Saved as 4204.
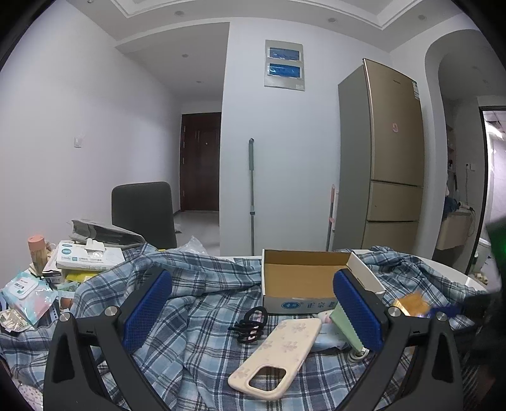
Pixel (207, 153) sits 387 cm from the camera.
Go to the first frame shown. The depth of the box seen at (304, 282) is 40 cm.
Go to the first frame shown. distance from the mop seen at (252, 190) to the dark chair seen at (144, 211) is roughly 80 cm
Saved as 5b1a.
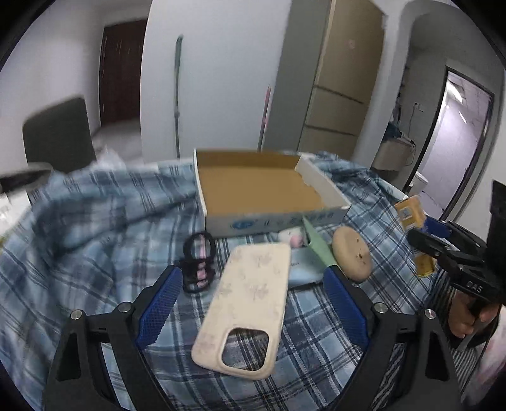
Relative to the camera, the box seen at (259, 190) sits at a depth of 35 cm.
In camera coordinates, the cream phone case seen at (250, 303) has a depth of 16 cm.
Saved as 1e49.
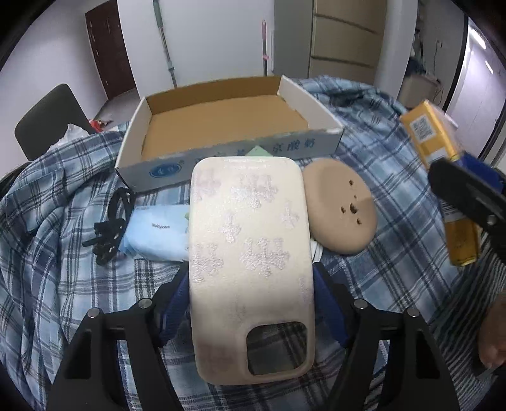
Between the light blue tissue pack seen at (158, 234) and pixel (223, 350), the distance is 9 cm.
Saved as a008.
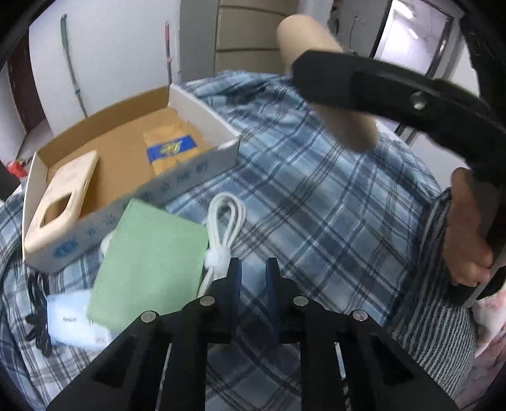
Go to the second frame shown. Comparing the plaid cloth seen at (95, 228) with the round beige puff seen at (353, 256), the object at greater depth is the round beige puff.
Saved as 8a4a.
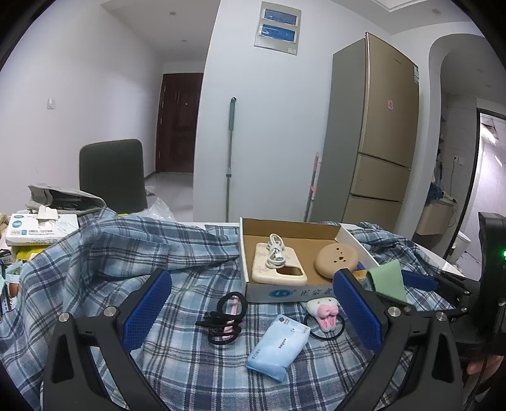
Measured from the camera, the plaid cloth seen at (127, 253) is 22 cm away.
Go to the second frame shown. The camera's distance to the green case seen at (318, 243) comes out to 20 cm.
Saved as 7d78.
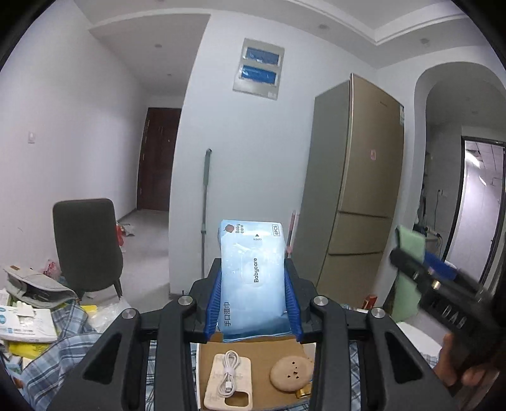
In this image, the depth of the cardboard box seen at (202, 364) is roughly 28 cm.
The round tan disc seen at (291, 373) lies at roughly 26 cm from the camera.
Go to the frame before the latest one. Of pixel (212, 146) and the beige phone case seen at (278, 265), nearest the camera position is the beige phone case seen at (278, 265).
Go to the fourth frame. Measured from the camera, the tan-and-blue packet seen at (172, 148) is 18 cm away.
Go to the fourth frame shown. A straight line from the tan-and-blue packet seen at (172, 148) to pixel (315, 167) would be 17 cm long.
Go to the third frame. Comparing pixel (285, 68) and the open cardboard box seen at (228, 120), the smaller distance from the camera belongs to the open cardboard box seen at (228, 120).
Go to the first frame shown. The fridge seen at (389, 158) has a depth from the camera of 94 cm.
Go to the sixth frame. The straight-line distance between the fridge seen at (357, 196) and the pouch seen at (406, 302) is 96 cm.
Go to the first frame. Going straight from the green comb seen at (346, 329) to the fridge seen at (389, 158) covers 114 cm.
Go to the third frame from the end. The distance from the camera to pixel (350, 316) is 6 cm.
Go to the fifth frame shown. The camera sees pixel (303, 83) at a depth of 117 cm.
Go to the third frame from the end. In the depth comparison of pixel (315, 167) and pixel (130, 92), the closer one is pixel (315, 167).
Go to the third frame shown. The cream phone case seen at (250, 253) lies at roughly 11 cm from the camera.
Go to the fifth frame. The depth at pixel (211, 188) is 140 cm.
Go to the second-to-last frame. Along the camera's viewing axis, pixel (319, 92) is 121 cm out.
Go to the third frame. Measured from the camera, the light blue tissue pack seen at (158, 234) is 13 cm away.
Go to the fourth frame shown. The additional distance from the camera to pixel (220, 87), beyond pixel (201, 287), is 14 cm.
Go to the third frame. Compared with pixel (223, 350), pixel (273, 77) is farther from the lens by 19 cm.
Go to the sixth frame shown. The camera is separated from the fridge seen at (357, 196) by 97 cm.
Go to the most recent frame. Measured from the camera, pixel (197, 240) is 134 cm away.
